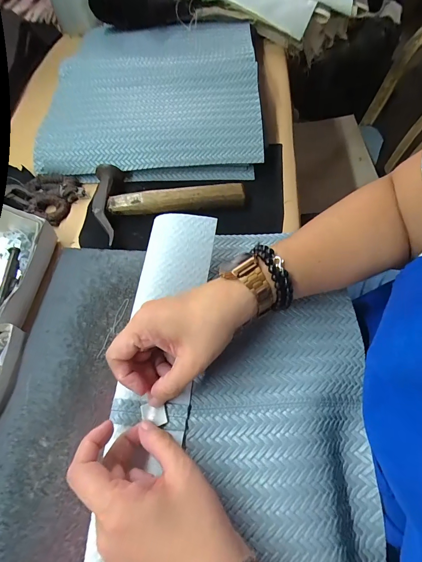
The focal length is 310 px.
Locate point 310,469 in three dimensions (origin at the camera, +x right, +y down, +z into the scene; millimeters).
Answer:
(79, 148, 243)

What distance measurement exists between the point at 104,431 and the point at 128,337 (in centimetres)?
7.0

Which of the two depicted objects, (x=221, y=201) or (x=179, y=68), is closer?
(x=221, y=201)

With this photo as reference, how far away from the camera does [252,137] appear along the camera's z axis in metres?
0.432

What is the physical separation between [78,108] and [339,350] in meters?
0.493

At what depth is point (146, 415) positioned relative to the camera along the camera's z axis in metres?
0.266

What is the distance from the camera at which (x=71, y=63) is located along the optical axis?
1.676 feet

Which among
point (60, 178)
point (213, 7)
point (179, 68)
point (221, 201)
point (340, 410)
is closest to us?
point (340, 410)

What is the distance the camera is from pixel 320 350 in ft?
0.980

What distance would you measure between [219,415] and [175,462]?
0.059 m

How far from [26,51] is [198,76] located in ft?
1.177

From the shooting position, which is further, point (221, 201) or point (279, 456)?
point (221, 201)

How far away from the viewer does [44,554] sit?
233 millimetres

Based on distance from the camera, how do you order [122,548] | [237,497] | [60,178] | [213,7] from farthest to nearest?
[213,7] > [60,178] > [237,497] > [122,548]

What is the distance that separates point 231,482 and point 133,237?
0.955 ft

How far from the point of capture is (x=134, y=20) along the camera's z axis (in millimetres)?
623

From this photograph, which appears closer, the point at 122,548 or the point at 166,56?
the point at 122,548

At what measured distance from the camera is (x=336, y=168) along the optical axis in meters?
0.884

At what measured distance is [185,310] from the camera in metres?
0.253

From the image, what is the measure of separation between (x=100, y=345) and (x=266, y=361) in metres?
0.167

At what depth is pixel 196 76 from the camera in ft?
1.627

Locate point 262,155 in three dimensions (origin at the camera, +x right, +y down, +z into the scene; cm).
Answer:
(7.2, -17.4, 43.0)

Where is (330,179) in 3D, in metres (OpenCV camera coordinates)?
(0.350, -0.297, 0.906)
